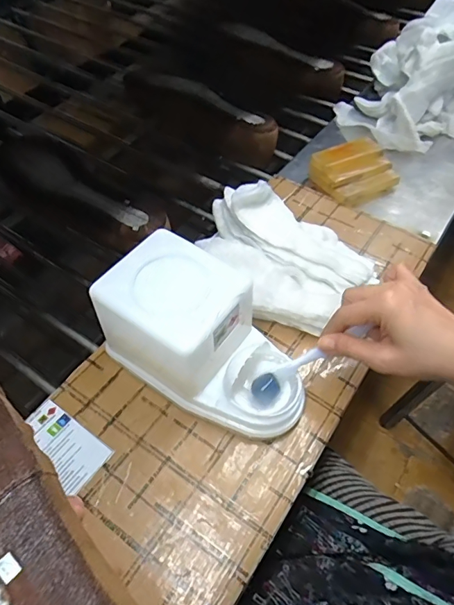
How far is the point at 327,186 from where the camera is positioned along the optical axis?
59.5 cm

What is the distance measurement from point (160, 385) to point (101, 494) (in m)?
0.102

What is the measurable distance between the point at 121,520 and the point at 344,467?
29.8 cm

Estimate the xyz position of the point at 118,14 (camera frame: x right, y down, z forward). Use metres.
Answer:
(-0.277, -0.734, 1.119)

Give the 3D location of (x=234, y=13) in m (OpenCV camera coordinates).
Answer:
(0.020, -0.793, 1.202)

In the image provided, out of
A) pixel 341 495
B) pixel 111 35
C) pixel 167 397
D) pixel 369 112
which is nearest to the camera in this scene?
pixel 167 397

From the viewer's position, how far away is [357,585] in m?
0.385

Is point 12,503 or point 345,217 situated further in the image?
point 345,217

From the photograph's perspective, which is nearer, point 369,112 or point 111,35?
point 369,112

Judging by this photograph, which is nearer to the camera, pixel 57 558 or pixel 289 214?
pixel 57 558

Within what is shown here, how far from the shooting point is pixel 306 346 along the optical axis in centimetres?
45.1

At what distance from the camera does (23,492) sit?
0.488 feet

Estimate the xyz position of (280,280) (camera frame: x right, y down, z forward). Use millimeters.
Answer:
(56, -23, 465)

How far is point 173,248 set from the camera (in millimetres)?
389

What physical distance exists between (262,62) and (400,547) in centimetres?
81.4

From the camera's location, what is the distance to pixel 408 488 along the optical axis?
1.136 m

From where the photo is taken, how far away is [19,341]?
818 mm

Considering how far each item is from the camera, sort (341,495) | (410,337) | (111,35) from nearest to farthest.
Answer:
1. (410,337)
2. (341,495)
3. (111,35)

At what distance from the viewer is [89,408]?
0.407 meters

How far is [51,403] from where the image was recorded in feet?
1.341

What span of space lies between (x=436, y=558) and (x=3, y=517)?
15.53 inches

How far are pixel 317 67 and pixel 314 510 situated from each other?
75.7cm

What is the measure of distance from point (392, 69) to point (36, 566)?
2.565ft
